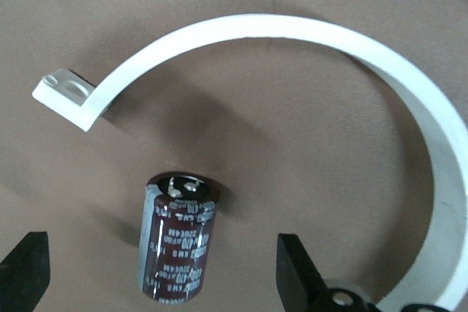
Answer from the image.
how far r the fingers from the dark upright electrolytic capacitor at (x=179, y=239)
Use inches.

around 0.8 inches

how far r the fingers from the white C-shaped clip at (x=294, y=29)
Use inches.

around 4.2 inches

